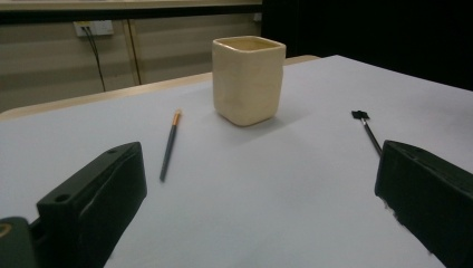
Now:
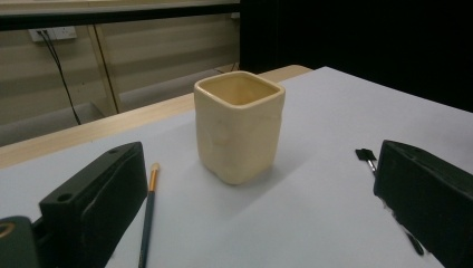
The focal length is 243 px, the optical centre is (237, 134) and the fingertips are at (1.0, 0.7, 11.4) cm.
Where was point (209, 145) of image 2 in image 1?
[222, 92]
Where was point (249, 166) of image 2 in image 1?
[253, 108]
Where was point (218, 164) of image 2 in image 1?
[228, 107]
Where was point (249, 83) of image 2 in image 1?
[257, 45]
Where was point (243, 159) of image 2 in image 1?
[249, 99]
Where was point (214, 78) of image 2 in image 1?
[230, 39]
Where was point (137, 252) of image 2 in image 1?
[161, 161]
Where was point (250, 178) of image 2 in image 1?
[255, 121]
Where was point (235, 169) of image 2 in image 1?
[242, 109]
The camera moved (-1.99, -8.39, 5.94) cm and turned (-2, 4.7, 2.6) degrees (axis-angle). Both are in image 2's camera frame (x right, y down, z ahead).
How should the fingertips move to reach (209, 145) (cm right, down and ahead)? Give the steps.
Match in image 1: (222, 92)
Lens distortion: small
With the camera's turn undone = (222, 92) rotated by (2, -4.7, -2.6) degrees = (200, 84)
Parallax in y = 84 − 145 = -61 px
Pixels from centre = 84 − 134 = -50 px
Depth = (focal length × move down − pixels from centre × move ahead) ÷ parallax = (243 × (-8.39) − (-50) × 5.94) ÷ (-61) = (-2038.77 − (-297)) ÷ (-61) = -1741.77 ÷ (-61) = 28.6 cm
Right of the camera = (x − centre x) × depth ÷ focal length = (209 − 237) × 28.6 ÷ 243 = -3.3 cm
Down from the camera = (y − centre y) × depth ÷ focal length = (145 − 134) × 28.6 ÷ 243 = 1.3 cm
Offset = (right, down, depth) − fingertips = (-3.3, 1.3, 28.6) − (1.0, 0.7, 11.4) = (-4.3, 0.6, 17.2) cm
Between the fingers? no
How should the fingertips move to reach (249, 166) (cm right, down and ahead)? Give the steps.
Match in image 1: (253, 108)
Lens distortion: small
With the camera's turn undone = (253, 108) rotated by (2, -4.7, -2.6) degrees = (232, 99)
Parallax in y = 99 − 166 = -67 px
Pixels from centre = 99 − 134 = -35 px
Depth = (focal length × move down − pixels from centre × move ahead) ÷ parallax = (243 × (-8.39) − (-35) × 5.94) ÷ (-67) = (-2038.77 − (-207.9)) ÷ (-67) = -1830.87 ÷ (-67) = 27.3 cm
Right of the camera = (x − centre x) × depth ÷ focal length = (249 − 237) × 27.3 ÷ 243 = 1.3 cm
Down from the camera = (y − centre y) × depth ÷ focal length = (166 − 134) × 27.3 ÷ 243 = 3.6 cm
Offset = (right, down, depth) − fingertips = (1.3, 3.6, 27.3) − (1.0, 0.7, 11.4) = (0.3, 2.9, 15.9) cm
Between the fingers? no
